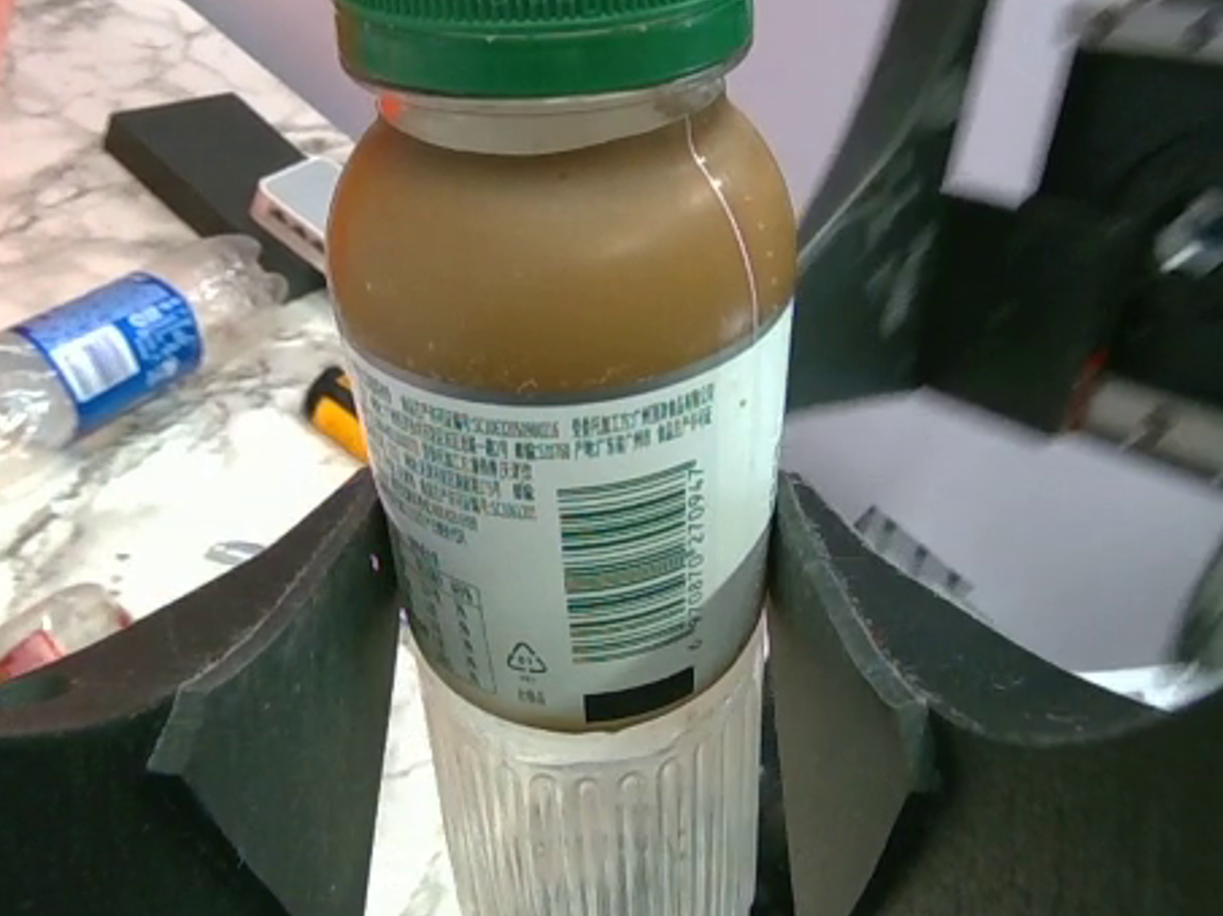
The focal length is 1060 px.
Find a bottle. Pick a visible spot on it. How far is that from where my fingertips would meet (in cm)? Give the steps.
Where the fingertips would meet: at (587, 496), depth ≈ 14.9 cm
Bottle: at (562, 225), depth ≈ 9.6 cm
Forward = object depth − fingertip depth = 9.6 − 14.9 = -5.3 cm
Right of the fingertips ≈ 0.0 cm
Down from the fingertips ≈ -3.1 cm
Straight-line distance = √(forward² + right² + down²) = √((-5.3)² + 0.0² + (-3.1)²) = 6.1 cm
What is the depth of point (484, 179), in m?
0.096
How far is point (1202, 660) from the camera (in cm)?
13.5
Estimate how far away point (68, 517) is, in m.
0.472
